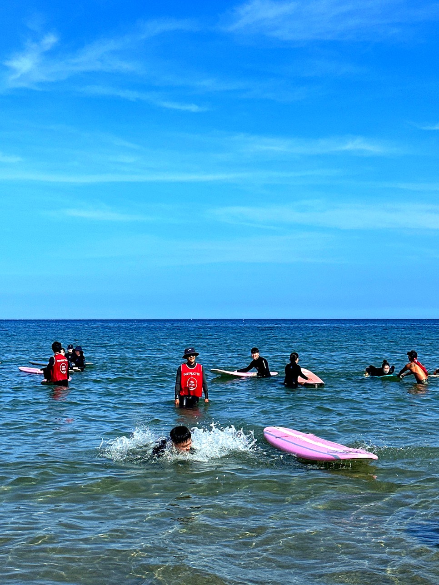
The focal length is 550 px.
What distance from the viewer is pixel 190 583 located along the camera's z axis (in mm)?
5156

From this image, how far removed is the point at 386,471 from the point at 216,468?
266 cm

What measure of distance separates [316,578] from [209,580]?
3.33 ft

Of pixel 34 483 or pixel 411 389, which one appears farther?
pixel 411 389

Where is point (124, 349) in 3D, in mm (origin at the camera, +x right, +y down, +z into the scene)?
(-6715, 4022, 38844)

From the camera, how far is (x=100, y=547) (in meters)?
5.85

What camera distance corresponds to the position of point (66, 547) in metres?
5.82

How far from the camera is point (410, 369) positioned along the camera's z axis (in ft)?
62.5

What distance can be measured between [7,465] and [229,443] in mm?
3841

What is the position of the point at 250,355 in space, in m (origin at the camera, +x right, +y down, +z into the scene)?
(1.90, 3.89, 34.06)

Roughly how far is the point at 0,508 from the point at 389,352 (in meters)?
32.3

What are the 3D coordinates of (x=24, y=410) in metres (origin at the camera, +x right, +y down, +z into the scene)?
(-4.90, 2.97, 13.83)

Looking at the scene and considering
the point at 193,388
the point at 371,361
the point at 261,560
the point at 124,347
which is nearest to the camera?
the point at 261,560

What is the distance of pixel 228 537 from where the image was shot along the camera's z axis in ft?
20.1

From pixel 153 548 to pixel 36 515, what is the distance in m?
1.77

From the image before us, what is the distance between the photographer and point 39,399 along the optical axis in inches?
620

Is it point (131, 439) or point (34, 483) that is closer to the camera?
point (34, 483)

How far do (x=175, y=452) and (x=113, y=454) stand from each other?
1.18 meters

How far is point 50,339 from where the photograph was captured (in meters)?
59.5

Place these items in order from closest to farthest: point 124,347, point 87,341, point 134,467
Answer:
1. point 134,467
2. point 124,347
3. point 87,341

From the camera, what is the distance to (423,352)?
118ft

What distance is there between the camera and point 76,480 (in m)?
8.07

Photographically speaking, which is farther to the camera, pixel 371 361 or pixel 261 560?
pixel 371 361
